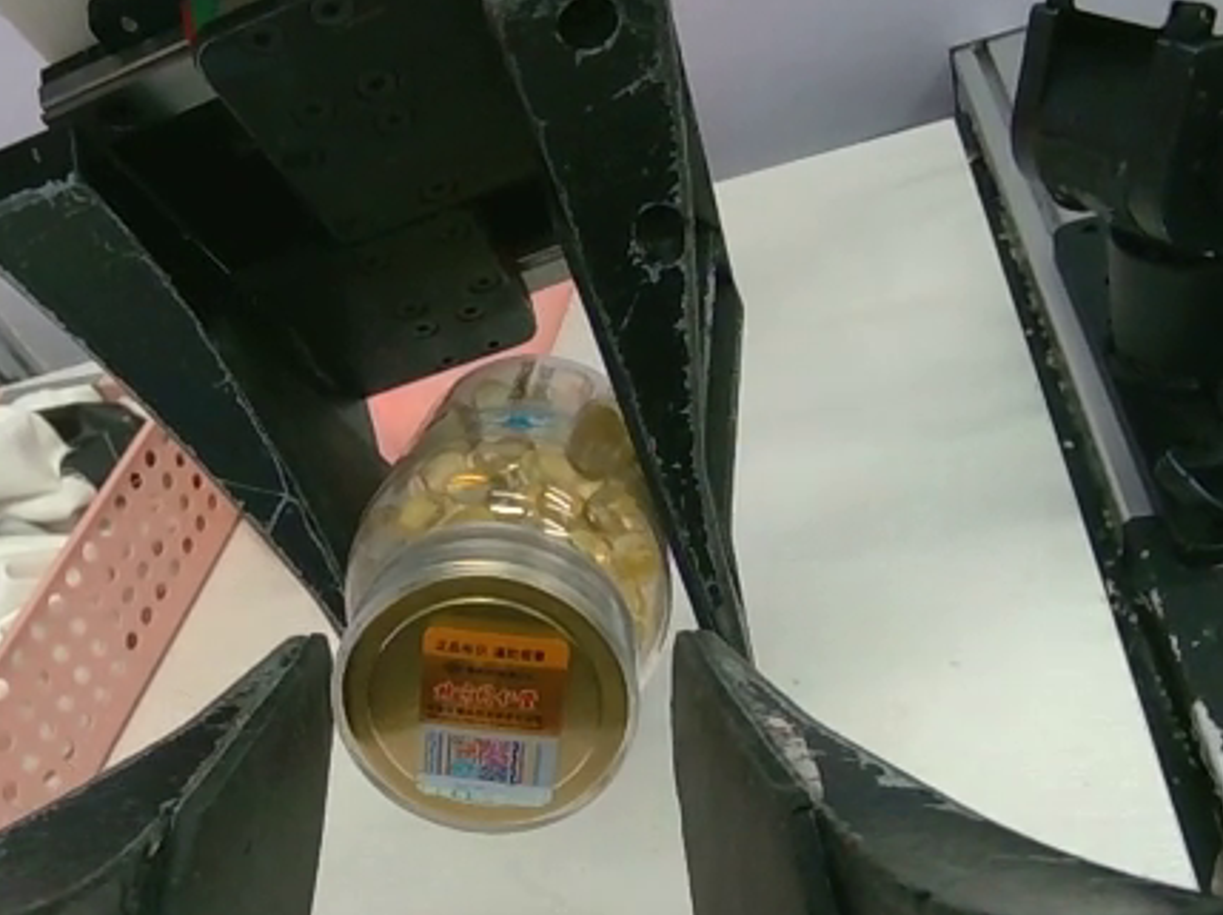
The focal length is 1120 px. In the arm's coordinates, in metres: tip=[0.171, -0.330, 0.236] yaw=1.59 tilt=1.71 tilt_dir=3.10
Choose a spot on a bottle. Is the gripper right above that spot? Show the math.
Bottle: at (508, 568)
Spot straight below the gripper: (498, 654)
Error right in the picture ≈ 0.008 m
Error up in the picture ≈ -0.001 m
Picture right, in the arm's axes = (cos(yaw), sin(yaw)) = (cos(1.59), sin(1.59)) = (-0.019, 1.000)
Picture up, in the arm's axes = (-sin(yaw), cos(yaw)) = (-1.000, -0.019)
Move = error right × picture right + error up × picture up = 0.008 × (-0.019, 1.000) + (-0.001) × (-1.000, -0.019) = (0.001, 0.008) m
Goal = tip + move = (0.171, -0.330) + (0.001, 0.008) = (0.172, -0.322) m
Length of the move = √(0.001² + 0.008²) = 0.008 m
Lined up (within 0.02 m)? 0.008 < 0.02, so yes
